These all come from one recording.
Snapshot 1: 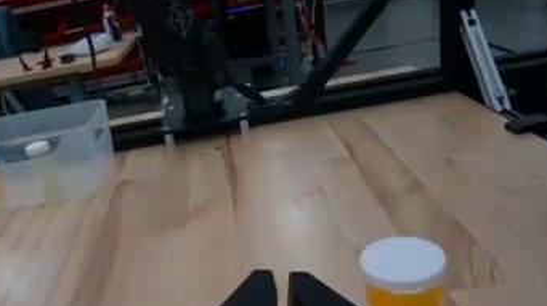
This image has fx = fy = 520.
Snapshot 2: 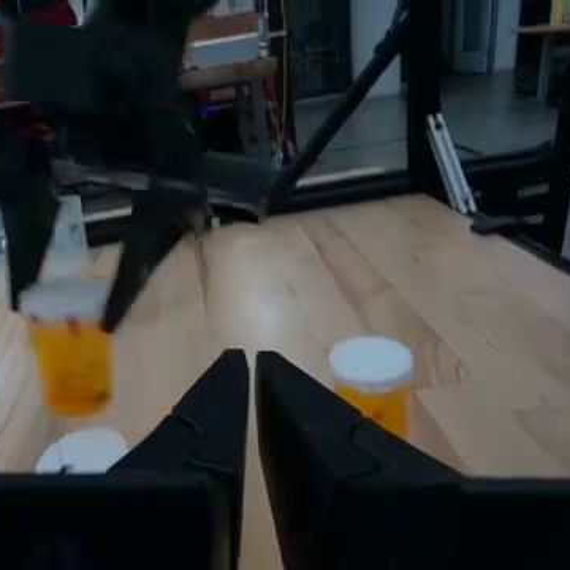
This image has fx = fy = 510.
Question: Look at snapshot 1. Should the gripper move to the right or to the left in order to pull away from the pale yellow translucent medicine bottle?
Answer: left

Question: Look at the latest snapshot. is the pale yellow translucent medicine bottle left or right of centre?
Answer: left

